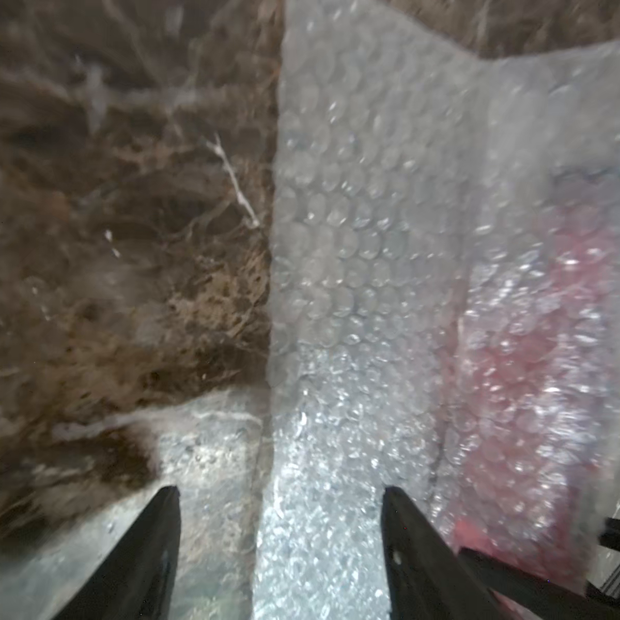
**Question:** Do we move right or left to line up with the bubble wrap @ column 423, row 339?
**Answer:** Right

**Question:** Is the gripper going to be short of the bubble wrap @ column 423, row 339 even after moving 4 centimetres in the direction it points?
**Answer:** Yes

